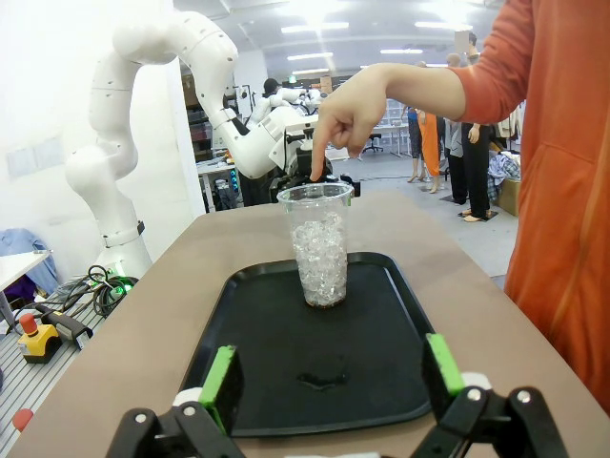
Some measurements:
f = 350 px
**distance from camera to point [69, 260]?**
2.1 m

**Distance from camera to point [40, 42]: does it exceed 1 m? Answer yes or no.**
Yes

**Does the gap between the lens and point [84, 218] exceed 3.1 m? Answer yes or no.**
No

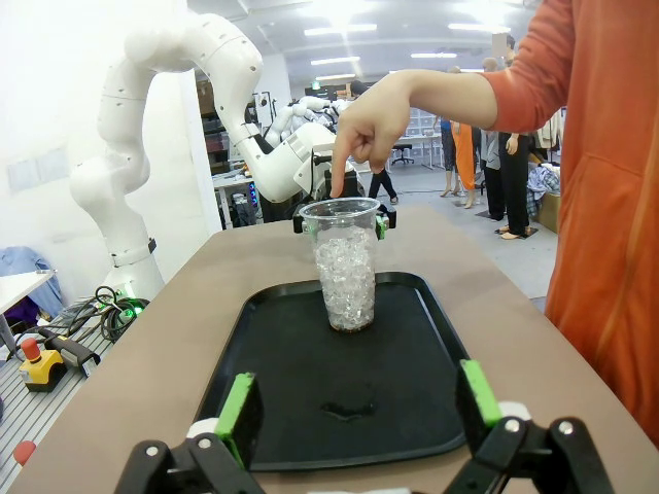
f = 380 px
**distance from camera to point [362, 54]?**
5.2 m

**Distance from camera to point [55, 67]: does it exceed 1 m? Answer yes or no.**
Yes

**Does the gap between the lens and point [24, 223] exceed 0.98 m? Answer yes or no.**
Yes

